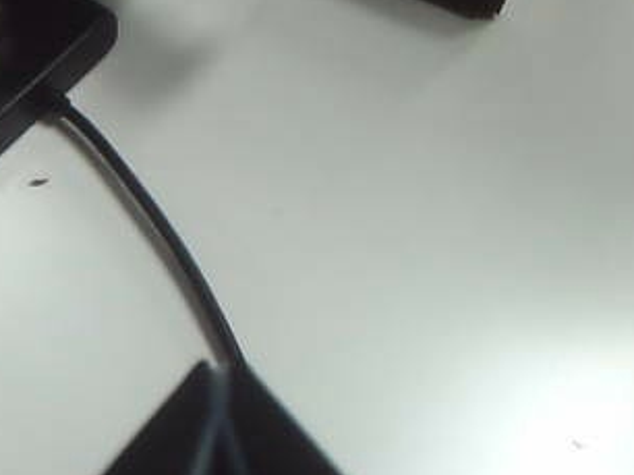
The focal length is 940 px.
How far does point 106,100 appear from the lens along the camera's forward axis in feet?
1.048

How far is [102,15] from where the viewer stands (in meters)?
0.312

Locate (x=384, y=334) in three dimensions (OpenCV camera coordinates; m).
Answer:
(0.020, 0.030, 0.297)

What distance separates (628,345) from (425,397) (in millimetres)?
68

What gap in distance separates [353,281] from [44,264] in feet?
0.321

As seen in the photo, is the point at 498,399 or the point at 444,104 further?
the point at 444,104

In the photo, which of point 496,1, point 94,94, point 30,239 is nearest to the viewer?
point 30,239

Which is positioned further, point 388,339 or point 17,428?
point 388,339

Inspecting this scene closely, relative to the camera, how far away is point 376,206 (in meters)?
0.317

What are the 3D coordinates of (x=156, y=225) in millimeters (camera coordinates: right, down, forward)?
(-51, -4, 297)

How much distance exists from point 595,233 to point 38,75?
0.192m

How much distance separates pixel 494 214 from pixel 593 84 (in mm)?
72

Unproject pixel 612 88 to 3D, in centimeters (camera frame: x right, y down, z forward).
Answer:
(10.7, -5.5, 35.4)

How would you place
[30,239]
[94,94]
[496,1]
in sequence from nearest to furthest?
[30,239], [94,94], [496,1]

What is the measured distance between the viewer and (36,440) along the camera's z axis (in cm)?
26.8

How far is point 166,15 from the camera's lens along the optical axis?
34.0cm

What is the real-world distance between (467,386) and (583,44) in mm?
147

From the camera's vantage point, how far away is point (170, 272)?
29.6cm

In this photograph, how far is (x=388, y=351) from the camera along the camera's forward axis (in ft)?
0.968

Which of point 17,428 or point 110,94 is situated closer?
point 17,428

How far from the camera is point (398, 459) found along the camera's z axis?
0.922 ft

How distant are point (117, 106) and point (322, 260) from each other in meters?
0.089

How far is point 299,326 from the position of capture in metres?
0.294
